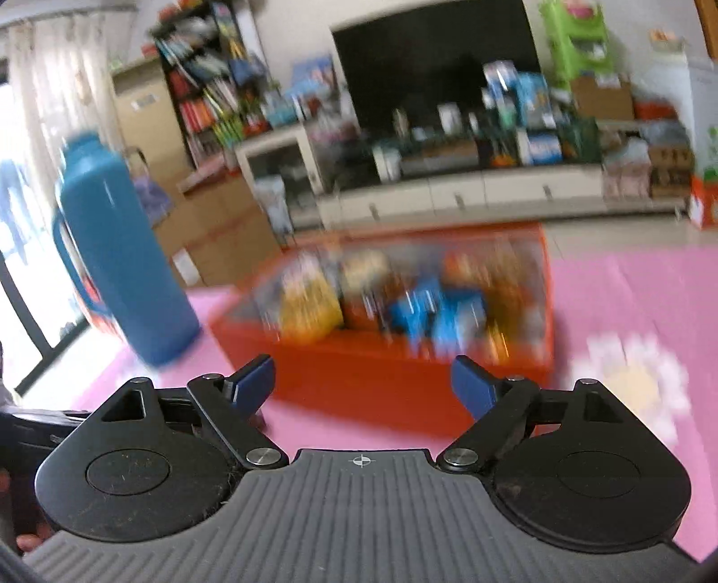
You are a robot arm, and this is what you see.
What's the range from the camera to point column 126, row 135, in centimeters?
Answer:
Somewhere near 176.5 cm.
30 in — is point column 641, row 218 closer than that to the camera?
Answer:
no
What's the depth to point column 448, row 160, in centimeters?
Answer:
About 146.6 cm from the camera.
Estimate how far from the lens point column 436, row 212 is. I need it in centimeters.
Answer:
Close to 151.7 cm.
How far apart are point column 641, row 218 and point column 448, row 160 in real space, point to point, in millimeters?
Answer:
Around 1023 mm.
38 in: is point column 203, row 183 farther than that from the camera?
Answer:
yes
